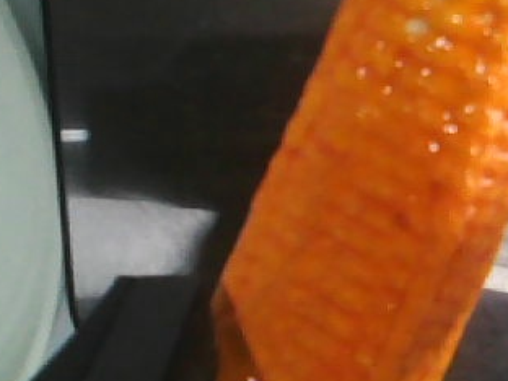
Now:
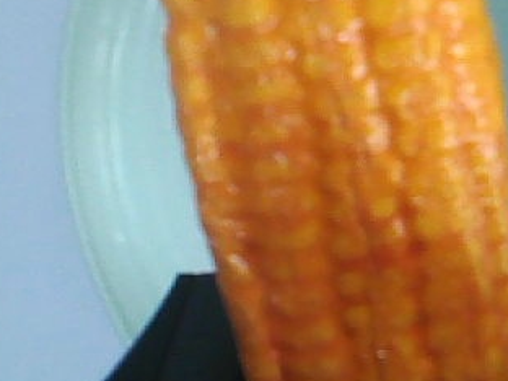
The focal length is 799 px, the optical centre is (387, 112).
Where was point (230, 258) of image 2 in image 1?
moved
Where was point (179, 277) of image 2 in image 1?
on the gripper
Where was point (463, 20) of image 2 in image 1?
moved
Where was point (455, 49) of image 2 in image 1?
moved
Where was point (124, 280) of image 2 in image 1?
out of view
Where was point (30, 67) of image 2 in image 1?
out of view
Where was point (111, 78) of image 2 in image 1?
out of view
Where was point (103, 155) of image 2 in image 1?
out of view
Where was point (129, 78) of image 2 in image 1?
out of view
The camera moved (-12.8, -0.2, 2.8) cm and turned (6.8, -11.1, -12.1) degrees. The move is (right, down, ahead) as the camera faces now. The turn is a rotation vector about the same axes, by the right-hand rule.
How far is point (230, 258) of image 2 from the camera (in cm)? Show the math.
Same point in image 1: it moved, so can't triangulate
Depth ≈ 8.7 cm
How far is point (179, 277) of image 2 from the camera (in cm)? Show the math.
Same point in image 1: it moves with the camera, so can't triangulate
Depth ≈ 10.4 cm
